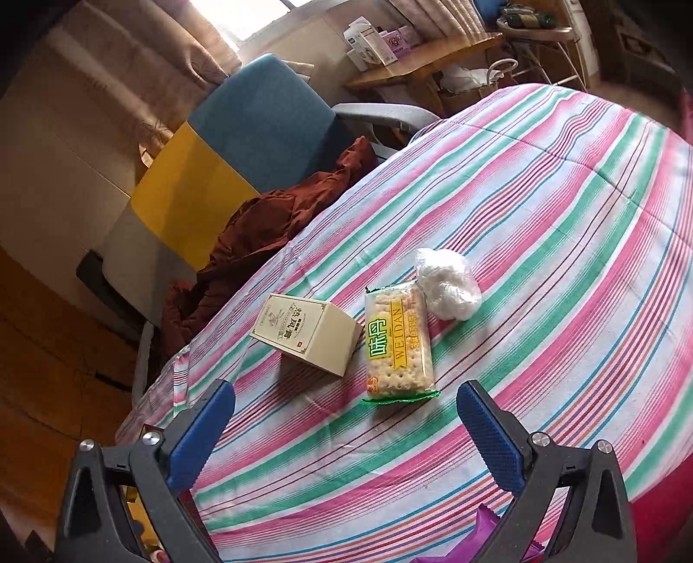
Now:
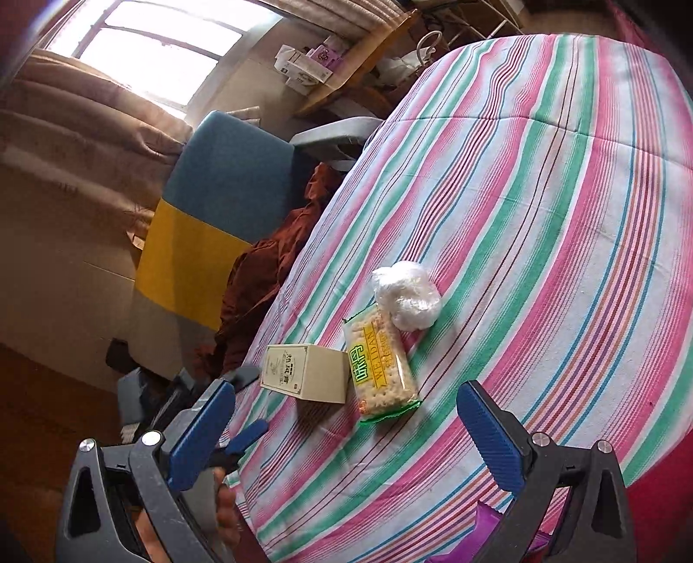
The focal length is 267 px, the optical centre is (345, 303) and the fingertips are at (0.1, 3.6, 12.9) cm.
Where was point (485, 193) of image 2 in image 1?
[539, 217]
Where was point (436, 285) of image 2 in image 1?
[477, 282]
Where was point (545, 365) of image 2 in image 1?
[565, 385]
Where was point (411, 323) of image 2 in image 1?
[451, 310]
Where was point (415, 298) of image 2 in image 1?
[461, 287]
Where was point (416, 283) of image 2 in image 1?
[464, 274]
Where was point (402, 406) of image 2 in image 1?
[416, 393]
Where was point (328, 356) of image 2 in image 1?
[342, 321]
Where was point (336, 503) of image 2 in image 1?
[305, 483]
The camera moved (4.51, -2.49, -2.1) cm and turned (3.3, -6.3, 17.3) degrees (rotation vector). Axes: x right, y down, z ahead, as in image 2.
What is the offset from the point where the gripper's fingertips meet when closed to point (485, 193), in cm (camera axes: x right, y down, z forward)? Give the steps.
Same point in image 1: (539, 217)
Lens distortion: too large to triangulate
Depth ≈ 19.5 cm
Right of the camera ≈ 12.2 cm
Down from the camera ≈ -9.6 cm
From the fingertips = (right, down, depth) - fingertips = (12.2, -9.6, 19.5) - (0.1, 3.6, 12.9) = (12.1, -13.2, 6.6) cm
Would closing now pinch that exact spot? no
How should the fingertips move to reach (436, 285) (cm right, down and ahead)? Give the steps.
Same point in image 1: (477, 282)
Lens distortion: too large to triangulate
Depth ≈ 21.0 cm
Right of the camera ≈ 7.5 cm
Down from the camera ≈ -1.5 cm
From the fingertips = (right, down, depth) - fingertips = (7.5, -1.5, 21.0) - (0.1, 3.6, 12.9) = (7.4, -5.1, 8.1) cm
Would closing now pinch that exact spot? no
